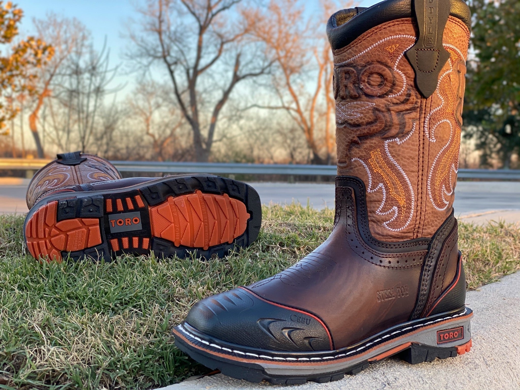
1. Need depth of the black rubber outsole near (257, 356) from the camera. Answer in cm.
The black rubber outsole near (257, 356) sits about 65.1 cm away.
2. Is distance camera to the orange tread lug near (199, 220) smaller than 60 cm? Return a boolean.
False
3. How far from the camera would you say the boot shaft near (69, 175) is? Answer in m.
The depth is 1.055 m.
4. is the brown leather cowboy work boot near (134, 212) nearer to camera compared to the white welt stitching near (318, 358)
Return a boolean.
False
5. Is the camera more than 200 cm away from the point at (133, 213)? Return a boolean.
False
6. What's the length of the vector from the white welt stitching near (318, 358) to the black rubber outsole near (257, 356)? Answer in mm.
approx 58 mm
